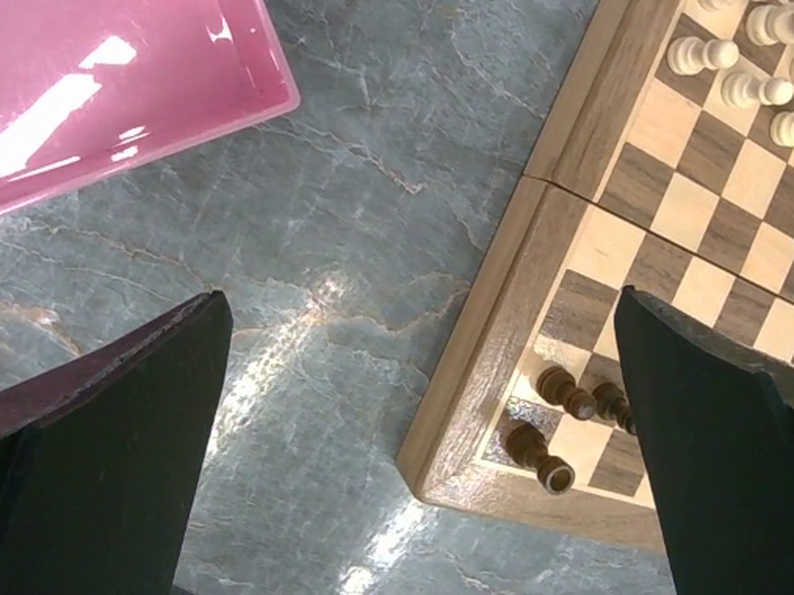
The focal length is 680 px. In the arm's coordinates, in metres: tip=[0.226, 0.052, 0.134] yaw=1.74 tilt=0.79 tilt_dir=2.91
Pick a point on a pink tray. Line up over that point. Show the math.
Pink tray: at (16, 38)
Going straight down, the gripper lands at: (305, 218)
Offset right in the picture ≈ -0.093 m
Offset up in the picture ≈ 0.065 m
Picture right, in the arm's axes = (cos(yaw), sin(yaw)) = (cos(1.74), sin(1.74)) = (-0.168, 0.986)
Picture up, in the arm's axes = (-sin(yaw), cos(yaw)) = (-0.986, -0.168)
Move = offset right · picture right + offset up · picture up = -0.093 · (-0.168, 0.986) + 0.065 · (-0.986, -0.168) = (-0.048, -0.103) m
Target = tip + move = (0.226, 0.052) + (-0.048, -0.103) = (0.178, -0.051) m
Distance to move = √((-0.048)² + (-0.103)²) = 0.114 m
Lined up to begin with (within 0.02 m)? 0.114 ≥ 0.02, so no
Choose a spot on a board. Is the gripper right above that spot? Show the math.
Board: at (666, 204)
Going straight down, the gripper lands at: (305, 218)
Offset right in the picture ≈ 0.153 m
Offset up in the picture ≈ 0.001 m
Picture right, in the arm's axes = (cos(yaw), sin(yaw)) = (cos(1.74), sin(1.74)) = (-0.168, 0.986)
Picture up, in the arm's axes = (-sin(yaw), cos(yaw)) = (-0.986, -0.168)
Move = offset right · picture right + offset up · picture up = 0.153 · (-0.168, 0.986) + 0.001 · (-0.986, -0.168) = (-0.027, 0.151) m
Target = tip + move = (0.226, 0.052) + (-0.027, 0.151) = (0.199, 0.203) m
Distance to move = √((-0.027)² + 0.151²) = 0.153 m
Lined up (within 0.02 m)? 0.153 ≥ 0.02, so no
